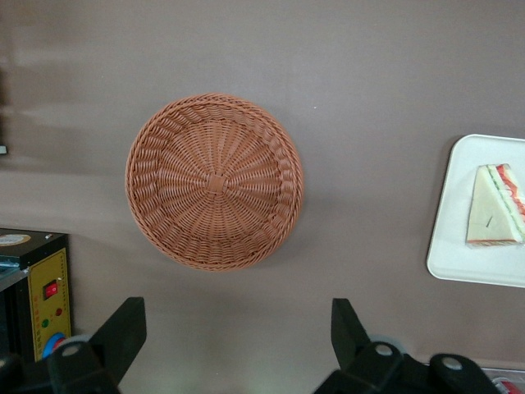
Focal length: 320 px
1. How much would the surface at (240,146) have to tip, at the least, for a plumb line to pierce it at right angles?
2°
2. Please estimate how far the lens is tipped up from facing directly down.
11°
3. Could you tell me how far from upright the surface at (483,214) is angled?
43°
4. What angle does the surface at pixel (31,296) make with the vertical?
3°
